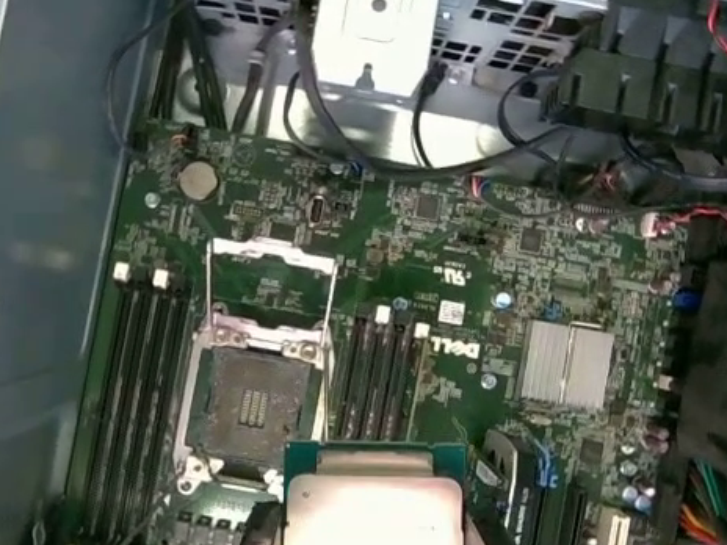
Q: Measure the open socket at (x=249, y=395) to the motherboard at (x=466, y=240), straight line.
A) 142 millimeters
B) 82 millimeters
C) 245 millimeters
D) 47 millimeters
A: A) 142 millimeters
Q: Judge whether the case wall at (x=35, y=169) lies more than 300 millimeters away from the camera.
A) Yes
B) No
A: B) No
Q: How far away does the motherboard at (x=466, y=240) sit from the point where this was shot?
A) 175 millimeters
B) 335 millimeters
A: B) 335 millimeters
Q: What distance is the open socket at (x=249, y=395) from the camera at?
A) 460 millimeters
B) 327 millimeters
C) 647 millimeters
A: B) 327 millimeters
